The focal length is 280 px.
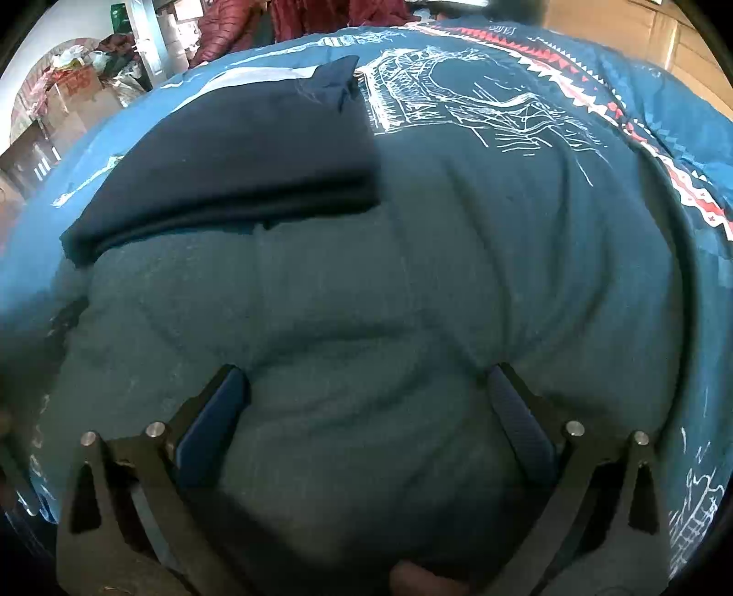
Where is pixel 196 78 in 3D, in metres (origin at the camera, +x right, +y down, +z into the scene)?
(-0.468, -0.609, 0.520)

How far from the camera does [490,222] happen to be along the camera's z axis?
0.12 metres

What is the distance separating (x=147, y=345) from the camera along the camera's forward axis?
0.329 feet

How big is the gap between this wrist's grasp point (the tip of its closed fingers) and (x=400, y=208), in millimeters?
79

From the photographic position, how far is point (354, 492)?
0.234 feet

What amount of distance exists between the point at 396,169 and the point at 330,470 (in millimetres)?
150

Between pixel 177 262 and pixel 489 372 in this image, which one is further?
pixel 177 262

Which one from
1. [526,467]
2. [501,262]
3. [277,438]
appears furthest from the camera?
[501,262]

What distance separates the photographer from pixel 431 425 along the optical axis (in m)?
0.08

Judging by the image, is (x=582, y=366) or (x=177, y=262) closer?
(x=582, y=366)

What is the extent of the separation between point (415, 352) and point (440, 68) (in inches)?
13.60

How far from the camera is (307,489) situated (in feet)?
0.24

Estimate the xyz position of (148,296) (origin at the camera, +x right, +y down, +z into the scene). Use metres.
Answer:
(-0.109, 0.002, 0.115)

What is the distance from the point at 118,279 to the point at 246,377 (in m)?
0.12

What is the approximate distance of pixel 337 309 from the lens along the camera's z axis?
105 millimetres

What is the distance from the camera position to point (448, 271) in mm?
111

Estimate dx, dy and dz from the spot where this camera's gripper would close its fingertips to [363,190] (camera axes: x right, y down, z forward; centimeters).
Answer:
(0.0, -8.7, 0.4)

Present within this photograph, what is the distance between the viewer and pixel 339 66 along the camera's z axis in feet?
0.86

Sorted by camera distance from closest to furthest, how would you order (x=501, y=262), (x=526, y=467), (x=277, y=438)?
(x=526, y=467) → (x=277, y=438) → (x=501, y=262)

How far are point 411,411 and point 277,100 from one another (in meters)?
0.25

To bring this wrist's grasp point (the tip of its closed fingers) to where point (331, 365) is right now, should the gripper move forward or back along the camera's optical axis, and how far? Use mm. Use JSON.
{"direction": "back", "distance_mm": 35}

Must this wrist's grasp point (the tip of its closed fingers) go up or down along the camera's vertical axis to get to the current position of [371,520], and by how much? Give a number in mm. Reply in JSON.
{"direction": "down", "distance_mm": 33}

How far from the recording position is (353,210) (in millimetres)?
134

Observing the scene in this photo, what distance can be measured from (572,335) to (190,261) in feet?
0.58

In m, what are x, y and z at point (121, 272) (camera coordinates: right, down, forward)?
(-0.149, -0.013, 0.128)

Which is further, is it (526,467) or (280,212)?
(280,212)

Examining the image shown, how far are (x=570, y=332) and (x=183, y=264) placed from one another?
0.588 feet
